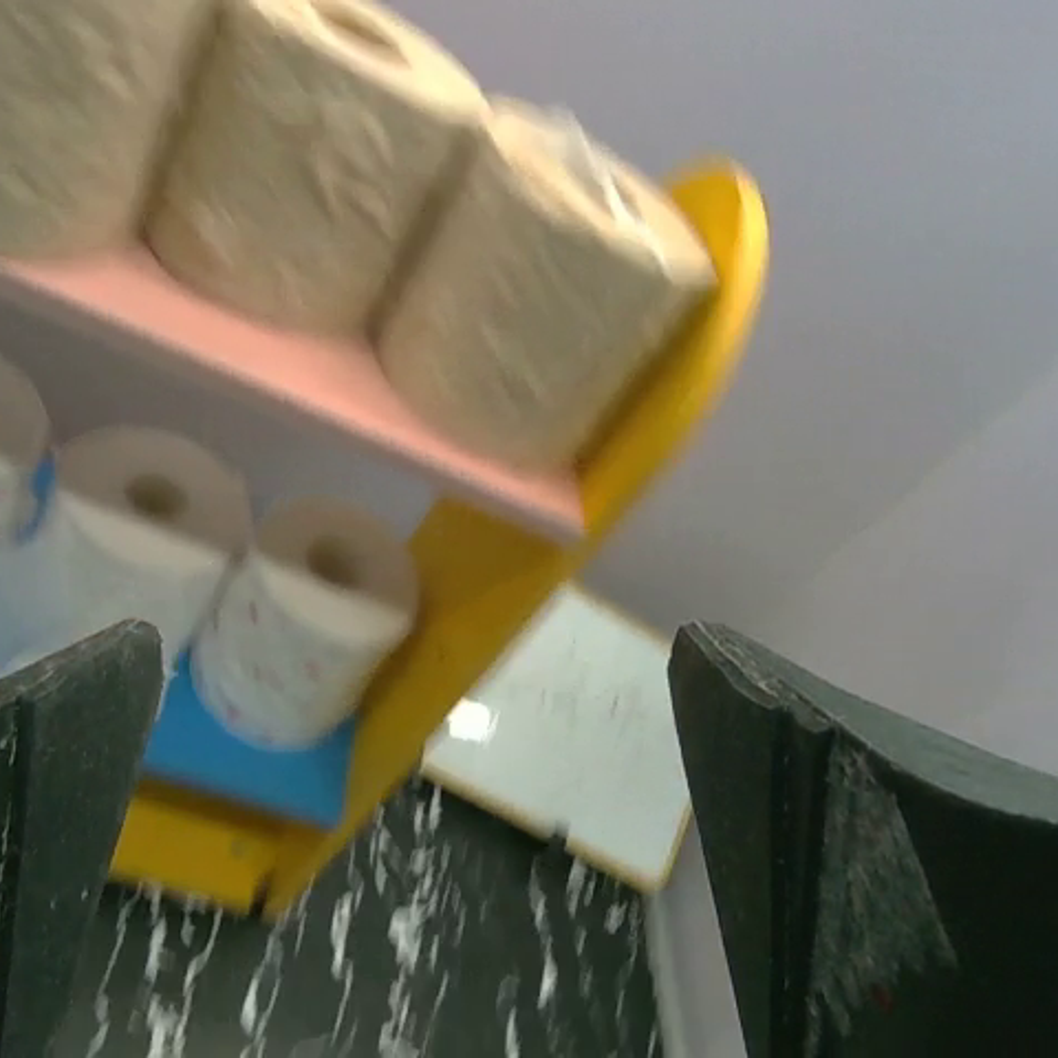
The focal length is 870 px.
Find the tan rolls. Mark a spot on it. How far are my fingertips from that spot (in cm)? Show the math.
Where the fingertips would meet: pixel (415, 635), depth ≈ 14.9 cm
Tan rolls: pixel (318, 166), depth ≈ 30.5 cm
Ahead = object depth − fingertip depth = 30.5 − 14.9 = 15.6 cm
Right of the fingertips ≈ -4.3 cm
Down from the fingertips ≈ -14.8 cm
Total distance = √(ahead² + right² + down²) = √(15.6² + (-4.3)² + (-14.8)²) = 21.9 cm
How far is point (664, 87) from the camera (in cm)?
57.2
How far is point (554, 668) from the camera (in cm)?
78.4
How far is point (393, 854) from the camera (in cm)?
69.0
